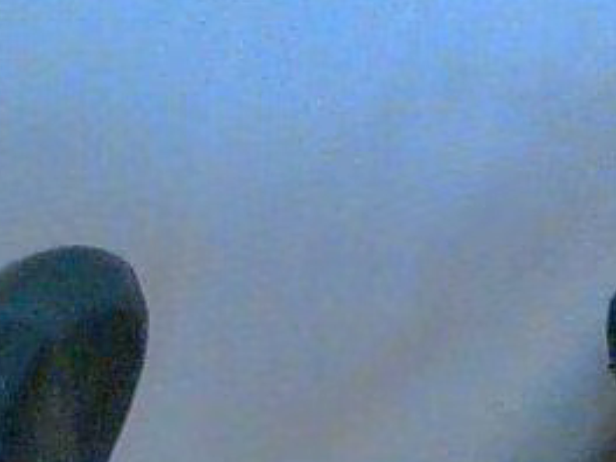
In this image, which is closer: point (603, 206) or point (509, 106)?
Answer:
point (509, 106)
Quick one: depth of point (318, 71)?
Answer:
30.5 centimetres
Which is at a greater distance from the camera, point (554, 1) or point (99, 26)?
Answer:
point (554, 1)
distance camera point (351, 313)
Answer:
43.0 centimetres
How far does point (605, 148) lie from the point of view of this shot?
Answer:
39.7 centimetres
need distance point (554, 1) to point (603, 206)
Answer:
14.3 centimetres
